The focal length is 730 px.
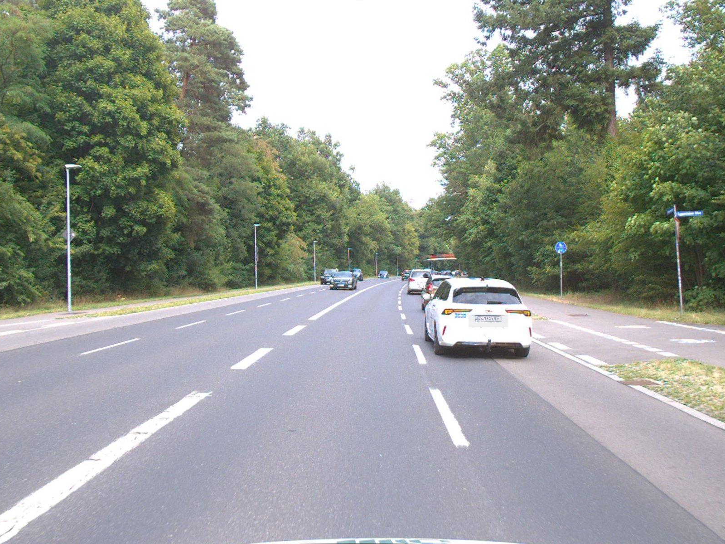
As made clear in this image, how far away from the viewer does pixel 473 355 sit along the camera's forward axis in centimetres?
1384

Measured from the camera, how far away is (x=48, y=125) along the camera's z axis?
33841 mm

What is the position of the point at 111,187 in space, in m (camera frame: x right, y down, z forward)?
(-11.82, -3.77, 34.27)

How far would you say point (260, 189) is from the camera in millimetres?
68187

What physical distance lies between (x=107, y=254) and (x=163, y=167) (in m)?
5.16

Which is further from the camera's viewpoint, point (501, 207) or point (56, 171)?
point (501, 207)

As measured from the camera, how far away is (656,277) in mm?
29585

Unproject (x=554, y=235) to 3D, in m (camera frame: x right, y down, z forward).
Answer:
(11.95, -2.13, 45.70)

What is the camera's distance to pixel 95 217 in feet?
118

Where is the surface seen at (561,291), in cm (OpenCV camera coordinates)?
(1260, 119, 4639)

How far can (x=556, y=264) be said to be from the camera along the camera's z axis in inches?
1826

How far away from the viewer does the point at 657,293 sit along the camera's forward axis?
29546 millimetres

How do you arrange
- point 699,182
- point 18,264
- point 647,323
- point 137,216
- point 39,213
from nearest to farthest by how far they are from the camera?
point 647,323, point 699,182, point 18,264, point 39,213, point 137,216

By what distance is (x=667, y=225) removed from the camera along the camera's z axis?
1017 inches

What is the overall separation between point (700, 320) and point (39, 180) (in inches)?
1057

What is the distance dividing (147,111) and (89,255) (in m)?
7.51

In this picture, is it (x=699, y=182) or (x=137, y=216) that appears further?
(x=137, y=216)

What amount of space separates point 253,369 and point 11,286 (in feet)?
66.3

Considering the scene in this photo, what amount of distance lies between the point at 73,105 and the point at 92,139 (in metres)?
2.52

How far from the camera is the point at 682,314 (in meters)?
23.2

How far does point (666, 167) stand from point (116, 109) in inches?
939

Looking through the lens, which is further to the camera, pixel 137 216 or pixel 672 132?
pixel 137 216

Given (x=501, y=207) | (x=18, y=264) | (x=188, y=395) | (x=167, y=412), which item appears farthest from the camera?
(x=501, y=207)
